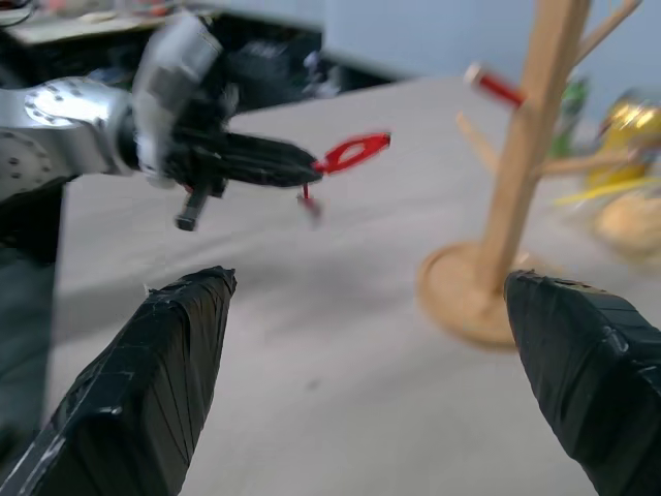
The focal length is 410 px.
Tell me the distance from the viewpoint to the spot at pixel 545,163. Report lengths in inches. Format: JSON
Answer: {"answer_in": 10.3}
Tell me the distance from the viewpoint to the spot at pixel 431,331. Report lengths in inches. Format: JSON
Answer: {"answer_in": 13.0}
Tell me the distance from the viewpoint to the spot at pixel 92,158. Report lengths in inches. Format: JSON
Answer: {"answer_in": 11.6}
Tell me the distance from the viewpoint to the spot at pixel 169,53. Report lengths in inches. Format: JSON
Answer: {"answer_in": 8.4}
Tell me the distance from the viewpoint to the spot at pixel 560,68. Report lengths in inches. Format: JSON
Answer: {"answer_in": 9.1}
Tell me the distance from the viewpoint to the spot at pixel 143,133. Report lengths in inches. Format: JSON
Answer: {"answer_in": 10.0}
